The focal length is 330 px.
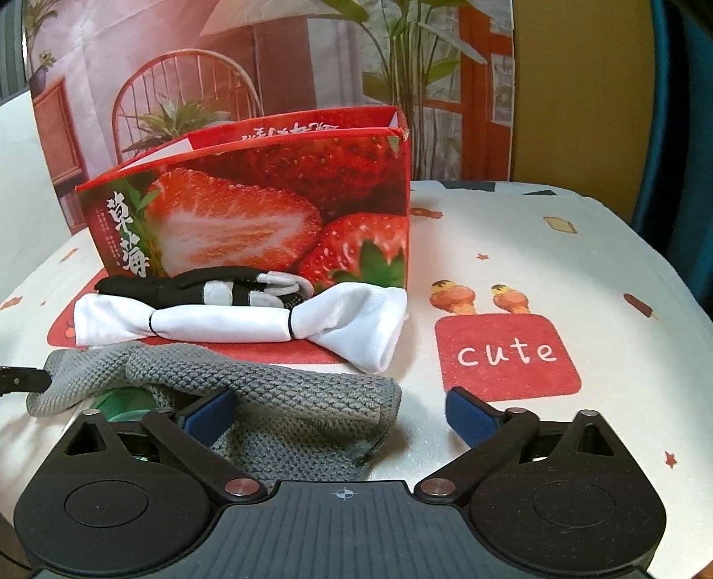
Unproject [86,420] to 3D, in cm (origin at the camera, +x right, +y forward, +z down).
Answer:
(-7.0, 6.8, 3.1)

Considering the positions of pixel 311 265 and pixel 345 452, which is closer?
pixel 345 452

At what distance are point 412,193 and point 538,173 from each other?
1.124 feet

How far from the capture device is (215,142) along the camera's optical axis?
1.360ft

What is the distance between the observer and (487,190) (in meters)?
0.47

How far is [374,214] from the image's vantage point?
0.22 metres

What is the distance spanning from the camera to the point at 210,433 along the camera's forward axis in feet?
0.34

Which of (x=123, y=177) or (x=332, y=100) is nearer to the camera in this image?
(x=123, y=177)

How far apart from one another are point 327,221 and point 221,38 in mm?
600

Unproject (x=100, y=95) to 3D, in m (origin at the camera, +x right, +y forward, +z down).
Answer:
(-0.604, 0.543, -0.537)

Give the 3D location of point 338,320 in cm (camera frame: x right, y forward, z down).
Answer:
(-0.1, 21.8, 0.7)

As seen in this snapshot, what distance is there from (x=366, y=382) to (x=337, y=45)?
0.64m

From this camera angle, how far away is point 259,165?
209 millimetres

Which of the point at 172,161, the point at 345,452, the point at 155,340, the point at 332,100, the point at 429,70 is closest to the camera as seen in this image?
the point at 345,452

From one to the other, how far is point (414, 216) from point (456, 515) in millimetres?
374

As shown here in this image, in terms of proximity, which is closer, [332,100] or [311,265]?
[311,265]

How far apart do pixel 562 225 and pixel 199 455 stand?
17.99 inches

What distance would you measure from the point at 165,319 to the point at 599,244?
47.0cm

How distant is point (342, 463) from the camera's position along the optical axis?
0.14m

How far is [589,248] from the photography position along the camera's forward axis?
30.6 centimetres

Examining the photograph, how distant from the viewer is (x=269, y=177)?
0.703 ft

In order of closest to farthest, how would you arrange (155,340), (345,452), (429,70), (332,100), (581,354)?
1. (345,452)
2. (581,354)
3. (155,340)
4. (429,70)
5. (332,100)

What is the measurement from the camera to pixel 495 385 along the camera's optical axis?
181 mm
